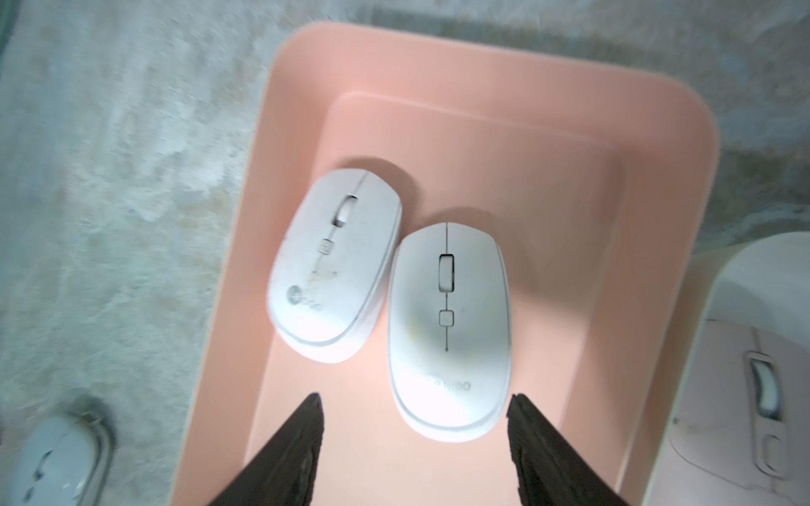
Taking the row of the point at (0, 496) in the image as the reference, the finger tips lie above it.
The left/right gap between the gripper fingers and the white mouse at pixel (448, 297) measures 1.7 cm to the right.
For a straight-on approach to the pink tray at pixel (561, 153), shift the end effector 7.7 cm to the right and 6.4 cm up.
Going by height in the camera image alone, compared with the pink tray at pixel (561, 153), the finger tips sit lower.
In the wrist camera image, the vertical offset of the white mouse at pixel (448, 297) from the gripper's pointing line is 1.1 cm up.
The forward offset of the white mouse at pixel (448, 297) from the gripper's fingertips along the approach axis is 4.6 cm.
